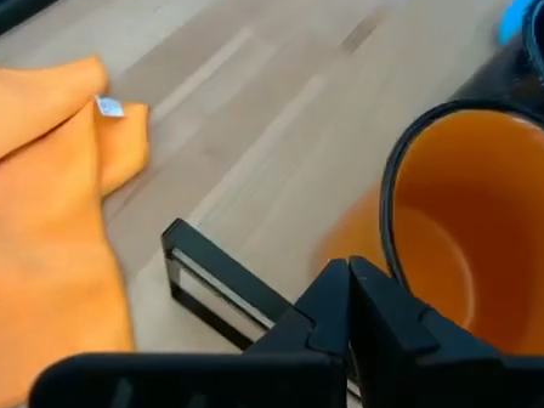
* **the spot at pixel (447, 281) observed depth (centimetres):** 18.4
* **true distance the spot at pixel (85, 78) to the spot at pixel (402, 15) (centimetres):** 28.6
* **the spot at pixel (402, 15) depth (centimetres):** 30.3
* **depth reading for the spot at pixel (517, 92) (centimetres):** 19.7
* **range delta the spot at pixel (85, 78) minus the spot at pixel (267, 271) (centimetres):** 16.7
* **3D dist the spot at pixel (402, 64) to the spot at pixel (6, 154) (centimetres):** 31.0
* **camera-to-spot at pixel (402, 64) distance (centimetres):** 28.3
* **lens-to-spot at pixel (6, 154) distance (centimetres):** 32.0
